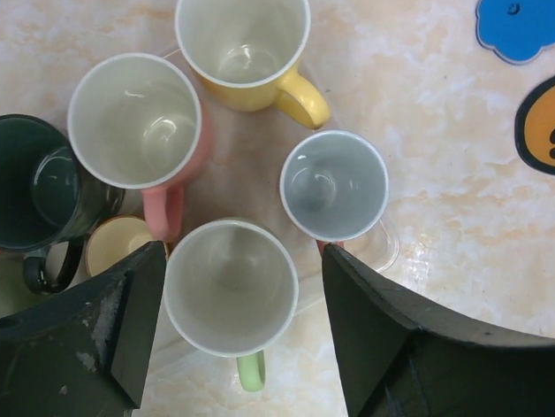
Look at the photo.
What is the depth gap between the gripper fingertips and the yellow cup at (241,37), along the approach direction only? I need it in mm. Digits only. 235
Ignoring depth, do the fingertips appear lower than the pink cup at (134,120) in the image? yes
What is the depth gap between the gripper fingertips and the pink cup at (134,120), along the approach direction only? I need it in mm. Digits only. 167
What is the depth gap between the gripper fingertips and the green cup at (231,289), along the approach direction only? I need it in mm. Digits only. 73
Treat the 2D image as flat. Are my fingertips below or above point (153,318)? above
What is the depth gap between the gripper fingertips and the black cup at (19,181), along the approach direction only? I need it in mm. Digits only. 132
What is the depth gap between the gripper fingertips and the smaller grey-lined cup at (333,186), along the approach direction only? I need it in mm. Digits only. 137
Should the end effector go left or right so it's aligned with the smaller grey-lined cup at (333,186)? right
